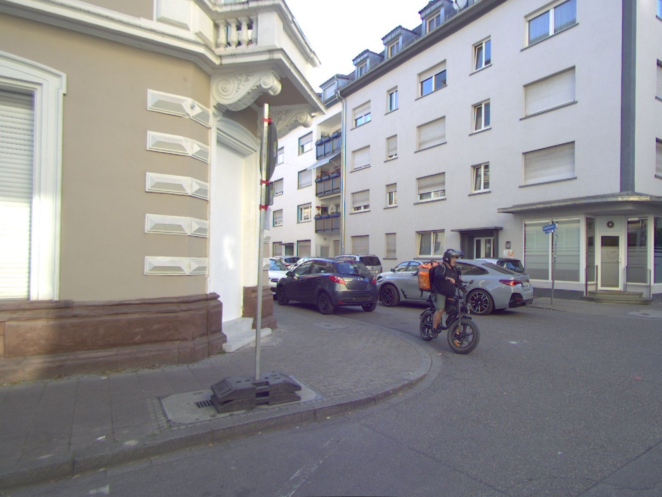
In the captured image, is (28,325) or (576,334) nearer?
(28,325)

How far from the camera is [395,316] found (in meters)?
10.1

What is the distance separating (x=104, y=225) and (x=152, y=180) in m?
0.82

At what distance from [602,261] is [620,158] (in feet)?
12.1

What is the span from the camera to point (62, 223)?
5.19m

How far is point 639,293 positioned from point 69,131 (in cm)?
1668

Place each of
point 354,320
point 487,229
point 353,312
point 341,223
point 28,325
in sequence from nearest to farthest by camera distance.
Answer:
point 28,325 < point 354,320 < point 353,312 < point 487,229 < point 341,223

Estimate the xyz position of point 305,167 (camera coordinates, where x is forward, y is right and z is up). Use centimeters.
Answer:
(3116, -193, 591)

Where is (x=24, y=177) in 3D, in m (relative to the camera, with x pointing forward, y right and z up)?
(5.26, -3.76, 0.83)

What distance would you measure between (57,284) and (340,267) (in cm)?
779

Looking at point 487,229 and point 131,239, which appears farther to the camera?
point 487,229

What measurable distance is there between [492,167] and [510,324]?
416 inches

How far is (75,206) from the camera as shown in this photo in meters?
5.22

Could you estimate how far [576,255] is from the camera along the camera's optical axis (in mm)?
14307

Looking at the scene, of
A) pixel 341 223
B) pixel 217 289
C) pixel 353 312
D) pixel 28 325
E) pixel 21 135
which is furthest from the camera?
pixel 341 223

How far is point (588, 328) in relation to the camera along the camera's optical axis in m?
8.27

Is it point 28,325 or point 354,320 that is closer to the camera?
point 28,325

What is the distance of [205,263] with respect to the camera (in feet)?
20.7

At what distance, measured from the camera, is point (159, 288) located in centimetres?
570

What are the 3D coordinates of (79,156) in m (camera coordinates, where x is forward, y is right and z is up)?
(5.27, -3.11, 1.09)

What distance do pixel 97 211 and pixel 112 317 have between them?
130 cm

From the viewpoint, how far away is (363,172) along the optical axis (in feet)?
85.8

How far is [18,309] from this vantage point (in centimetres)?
492
